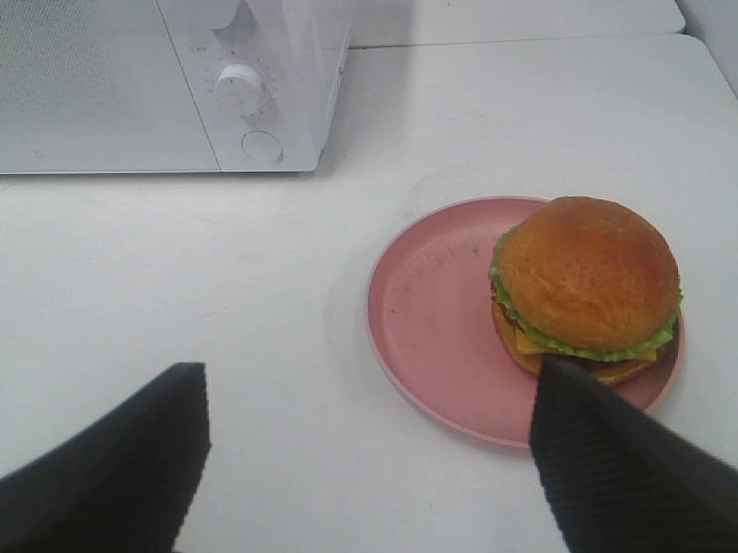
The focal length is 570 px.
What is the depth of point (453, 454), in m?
0.365
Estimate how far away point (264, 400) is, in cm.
40.3
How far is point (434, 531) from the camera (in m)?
0.337
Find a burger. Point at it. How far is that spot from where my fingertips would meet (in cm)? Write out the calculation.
Where the fingertips would meet: pixel (370, 403), depth: about 12.0 cm
Burger: pixel (586, 282), depth: about 32.0 cm
Forward = object depth - fingertip depth = 32.0 - 12.0 = 20.0 cm
Right of the fingertips: about 12.0 cm
Down from the fingertips: about -1.5 cm
Straight-line distance = sqrt(forward^2 + right^2 + down^2) = sqrt(20.0^2 + 12.0^2 + (-1.5)^2) = 23.4 cm
